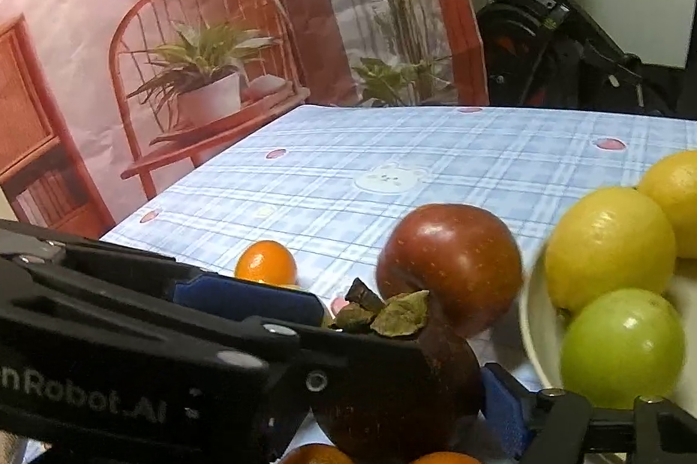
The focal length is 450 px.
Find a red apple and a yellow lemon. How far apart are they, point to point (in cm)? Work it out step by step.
Red apple: at (457, 252), depth ≈ 17.4 cm
Yellow lemon: at (613, 241), depth ≈ 16.0 cm
Offset across the image ≈ 6.1 cm
Depth offset = 17.4 - 16.0 = 1.4 cm
Distance = √(offset across the image² + depth offset²) = √(6.1² + 1.4²) = 6.3 cm
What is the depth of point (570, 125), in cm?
38.2
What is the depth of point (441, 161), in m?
0.371
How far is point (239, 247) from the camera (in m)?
0.336
